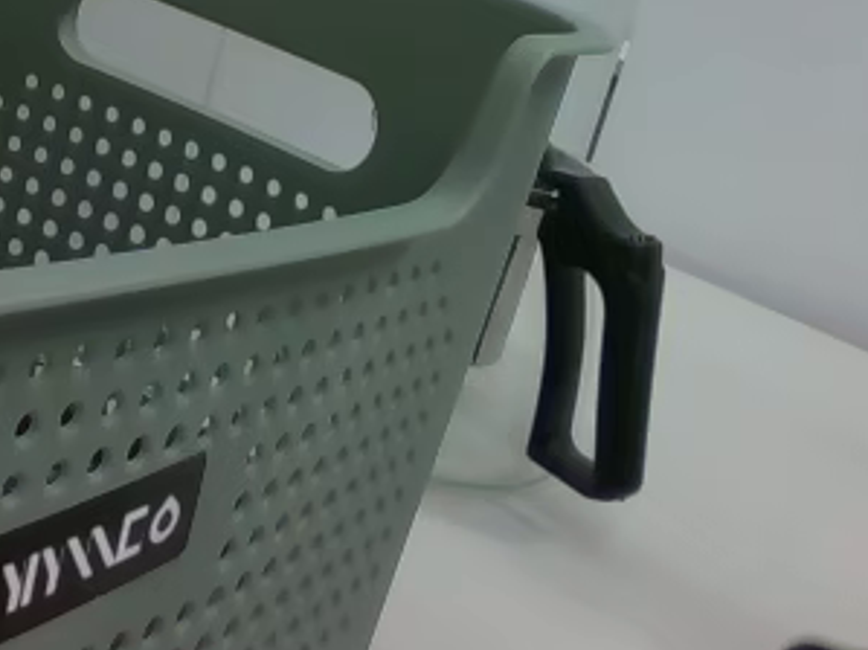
### I'm curious how long the black handle at (587, 236) is. Answer in inches.
Approximately 4.3 inches

### How far does the camera sit from the black handle at (587, 236)? Answer in inches.
Approximately 23.6 inches

